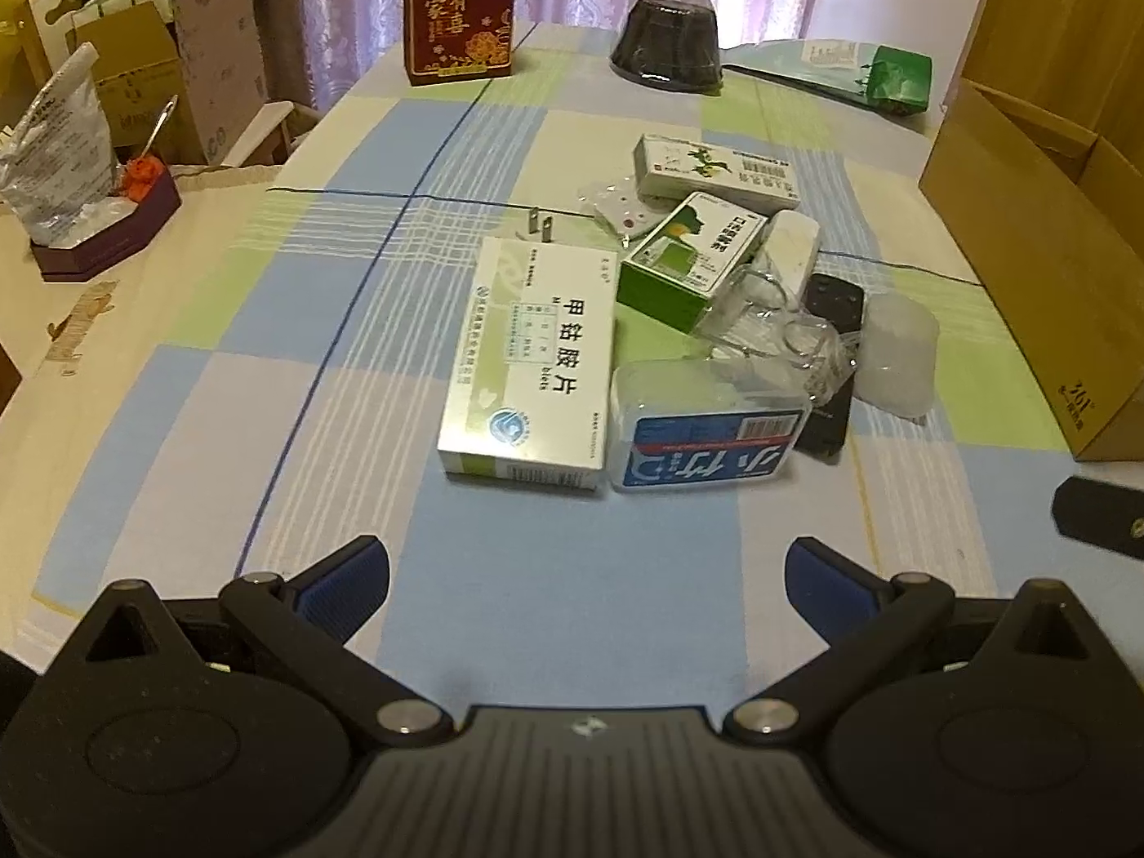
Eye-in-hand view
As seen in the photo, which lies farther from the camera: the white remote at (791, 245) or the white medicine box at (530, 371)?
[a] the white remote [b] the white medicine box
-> [a]
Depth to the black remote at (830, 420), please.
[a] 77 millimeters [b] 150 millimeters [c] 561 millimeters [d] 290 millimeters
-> [d]
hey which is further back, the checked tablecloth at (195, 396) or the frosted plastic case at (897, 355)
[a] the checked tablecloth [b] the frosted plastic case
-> [b]
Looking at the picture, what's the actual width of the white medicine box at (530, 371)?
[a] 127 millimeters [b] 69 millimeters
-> [b]
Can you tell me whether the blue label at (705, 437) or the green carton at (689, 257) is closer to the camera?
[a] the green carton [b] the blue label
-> [b]
